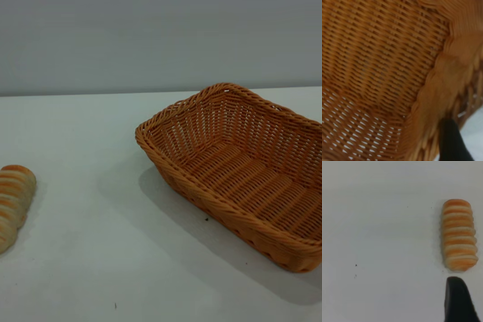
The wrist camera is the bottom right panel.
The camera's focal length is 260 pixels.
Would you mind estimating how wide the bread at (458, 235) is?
2.6 inches
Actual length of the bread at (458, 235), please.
5.7 inches
